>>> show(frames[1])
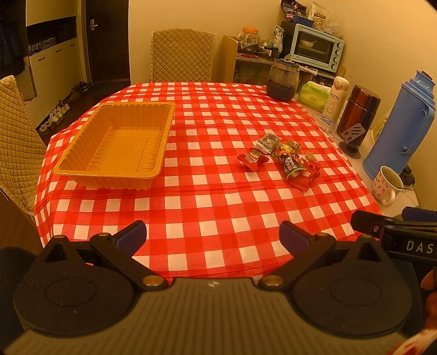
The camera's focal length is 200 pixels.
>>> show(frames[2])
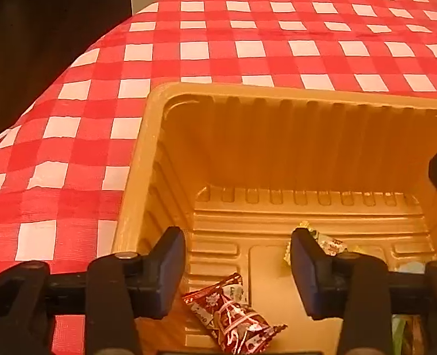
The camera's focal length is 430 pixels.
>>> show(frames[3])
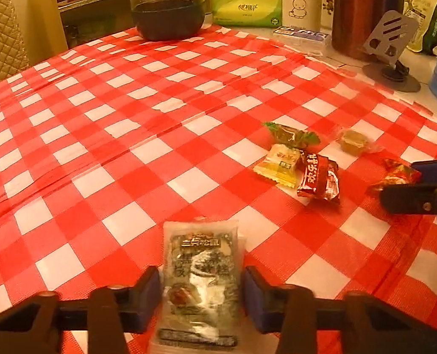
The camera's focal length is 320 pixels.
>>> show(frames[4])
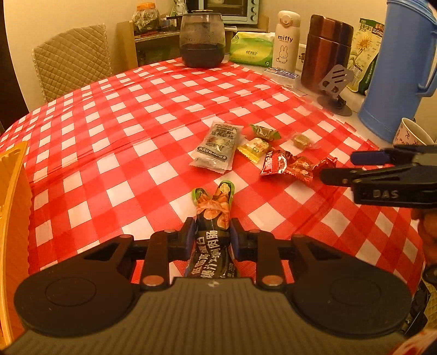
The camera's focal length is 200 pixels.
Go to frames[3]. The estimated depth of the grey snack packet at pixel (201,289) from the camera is 138 mm.
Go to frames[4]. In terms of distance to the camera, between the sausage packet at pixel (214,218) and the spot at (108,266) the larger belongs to the sausage packet at pixel (214,218).
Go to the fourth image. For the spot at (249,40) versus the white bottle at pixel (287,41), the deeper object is the spot at (249,40).
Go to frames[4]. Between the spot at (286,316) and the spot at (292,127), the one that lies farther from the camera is the spot at (292,127).
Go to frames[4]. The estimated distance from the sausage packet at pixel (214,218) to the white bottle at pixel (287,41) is 491 mm.
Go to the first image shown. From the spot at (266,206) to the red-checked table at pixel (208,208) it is 110 mm.
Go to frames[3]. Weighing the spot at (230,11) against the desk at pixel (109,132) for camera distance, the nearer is the desk at pixel (109,132).
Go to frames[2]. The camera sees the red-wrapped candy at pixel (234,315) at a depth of 209 mm.
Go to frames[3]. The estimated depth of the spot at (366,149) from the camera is 248 mm.
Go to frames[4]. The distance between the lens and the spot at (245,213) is 194 mm.
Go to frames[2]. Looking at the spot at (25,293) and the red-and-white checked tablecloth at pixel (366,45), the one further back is the red-and-white checked tablecloth at pixel (366,45).
